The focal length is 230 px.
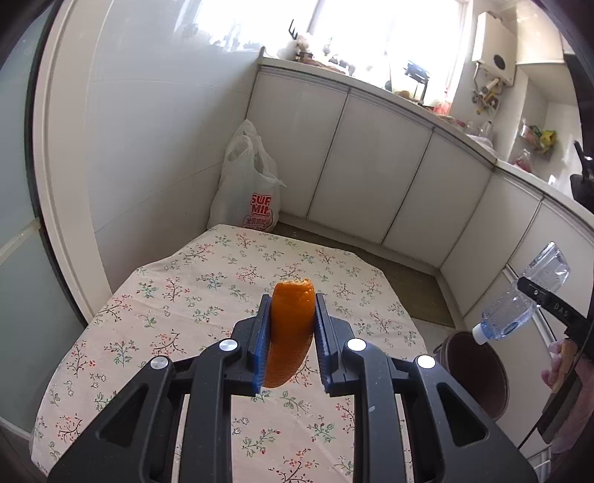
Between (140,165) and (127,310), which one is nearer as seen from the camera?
(127,310)

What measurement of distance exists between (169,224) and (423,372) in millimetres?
737

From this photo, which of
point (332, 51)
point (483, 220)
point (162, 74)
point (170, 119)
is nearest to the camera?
point (162, 74)

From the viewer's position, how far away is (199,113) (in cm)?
56.8

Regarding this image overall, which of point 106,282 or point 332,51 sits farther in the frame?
point 332,51

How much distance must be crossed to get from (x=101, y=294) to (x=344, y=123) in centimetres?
97.4

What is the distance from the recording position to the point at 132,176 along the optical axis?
412 mm

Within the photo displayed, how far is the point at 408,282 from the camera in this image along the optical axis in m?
1.05

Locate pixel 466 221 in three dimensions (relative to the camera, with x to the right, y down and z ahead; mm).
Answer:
(904, -124, 931)

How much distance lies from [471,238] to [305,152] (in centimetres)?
90.9

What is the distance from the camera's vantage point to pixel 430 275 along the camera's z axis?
3.780 feet

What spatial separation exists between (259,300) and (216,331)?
0.10m

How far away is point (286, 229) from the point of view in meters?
1.13

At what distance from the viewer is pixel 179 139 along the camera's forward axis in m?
0.53

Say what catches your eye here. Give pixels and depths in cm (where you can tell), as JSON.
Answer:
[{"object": "window", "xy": [334, 33]}, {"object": "cabinets", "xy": [371, 167], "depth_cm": 91.5}]

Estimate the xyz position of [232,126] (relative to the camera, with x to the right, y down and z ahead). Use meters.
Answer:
(-0.241, -0.481, 0.815)

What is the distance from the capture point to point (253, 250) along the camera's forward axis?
1.693 feet

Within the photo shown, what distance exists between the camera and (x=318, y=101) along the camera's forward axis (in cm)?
80.7
